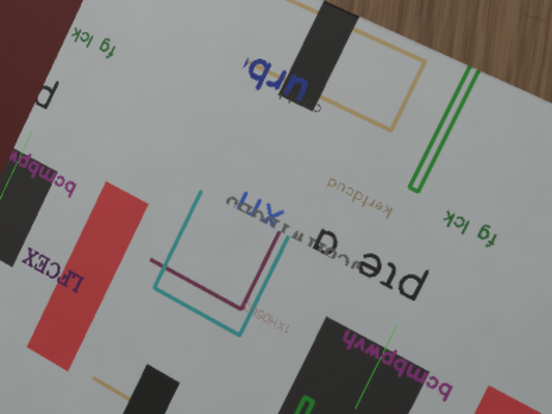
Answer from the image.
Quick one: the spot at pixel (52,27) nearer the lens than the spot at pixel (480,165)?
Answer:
no
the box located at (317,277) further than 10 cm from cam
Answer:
yes
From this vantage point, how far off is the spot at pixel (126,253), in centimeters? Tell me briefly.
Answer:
Roughly 23.7 cm from the viewpoint.
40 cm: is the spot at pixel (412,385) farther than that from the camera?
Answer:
no
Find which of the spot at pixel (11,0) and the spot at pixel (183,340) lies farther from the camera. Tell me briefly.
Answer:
The spot at pixel (11,0), it's more distant.
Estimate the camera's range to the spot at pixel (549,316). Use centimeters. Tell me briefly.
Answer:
20.7 cm.
